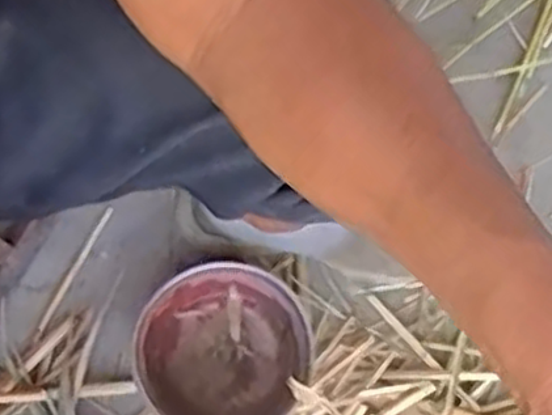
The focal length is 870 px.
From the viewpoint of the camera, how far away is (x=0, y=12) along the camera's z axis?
477 millimetres

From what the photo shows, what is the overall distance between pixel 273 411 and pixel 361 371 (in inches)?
3.70

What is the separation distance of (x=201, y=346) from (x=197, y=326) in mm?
20

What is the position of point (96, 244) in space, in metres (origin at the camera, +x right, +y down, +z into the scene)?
(-0.182, 0.037, 0.879)

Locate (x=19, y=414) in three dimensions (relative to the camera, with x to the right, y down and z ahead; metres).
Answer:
(-0.241, 0.194, 0.821)

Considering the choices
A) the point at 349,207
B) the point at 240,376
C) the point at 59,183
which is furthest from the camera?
the point at 240,376

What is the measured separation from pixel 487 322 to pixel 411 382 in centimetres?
55.4

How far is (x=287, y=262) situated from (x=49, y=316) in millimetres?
243

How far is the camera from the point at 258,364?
845mm

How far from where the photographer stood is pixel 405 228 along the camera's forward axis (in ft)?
1.070

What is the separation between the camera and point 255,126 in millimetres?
370

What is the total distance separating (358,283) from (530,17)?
38.8cm

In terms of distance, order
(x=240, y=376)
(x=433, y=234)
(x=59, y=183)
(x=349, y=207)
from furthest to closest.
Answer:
(x=240, y=376) → (x=59, y=183) → (x=349, y=207) → (x=433, y=234)

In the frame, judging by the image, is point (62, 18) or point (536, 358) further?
point (62, 18)

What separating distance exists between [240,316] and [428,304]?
0.618 feet

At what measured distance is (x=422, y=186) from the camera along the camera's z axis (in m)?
0.318

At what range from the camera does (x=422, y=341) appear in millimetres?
856

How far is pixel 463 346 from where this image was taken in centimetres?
85.1

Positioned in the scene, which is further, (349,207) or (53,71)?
(53,71)

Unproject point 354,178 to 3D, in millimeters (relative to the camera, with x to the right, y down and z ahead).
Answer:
(31, -11, 339)

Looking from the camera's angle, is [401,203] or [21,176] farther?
[21,176]

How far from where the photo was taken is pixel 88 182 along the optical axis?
500 mm

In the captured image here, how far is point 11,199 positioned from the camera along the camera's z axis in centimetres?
54.7
